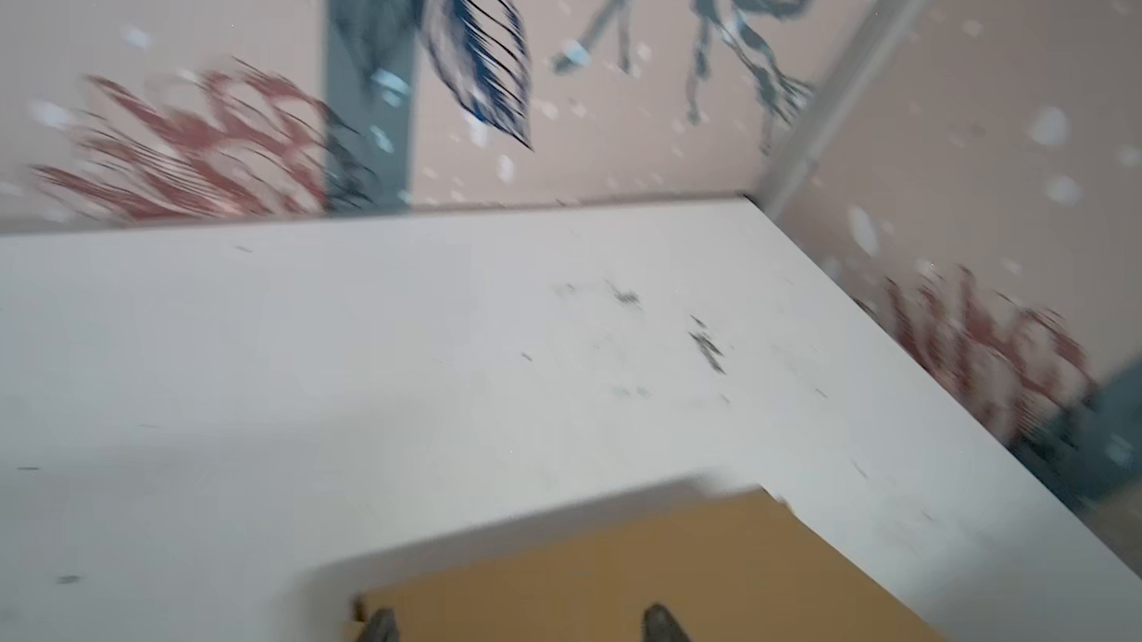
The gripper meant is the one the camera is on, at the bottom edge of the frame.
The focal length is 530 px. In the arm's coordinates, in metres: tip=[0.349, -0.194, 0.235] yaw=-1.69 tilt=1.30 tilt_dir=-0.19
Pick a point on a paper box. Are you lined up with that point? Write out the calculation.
Paper box: at (745, 584)
Going straight down, the gripper lands: below the image
Gap right in the image: about 0.182 m
Gap up in the image: about 0.093 m
Image right, in the arm's axes = (cos(yaw), sin(yaw)) = (cos(-1.69), sin(-1.69)) = (-0.119, -0.993)
Image up, in the arm's axes = (-sin(yaw), cos(yaw)) = (0.993, -0.119)
Move = gap right * image right + gap up * image up = 0.182 * (-0.119, -0.993) + 0.093 * (0.993, -0.119) = (0.071, -0.192) m
Target = tip + move = (0.349, -0.194) + (0.071, -0.192) = (0.420, -0.386) m
Distance to move = sqrt(0.071^2 + (-0.192)^2) = 0.205 m
Lined up (within 0.02 m)? 0.205 >= 0.02, so no
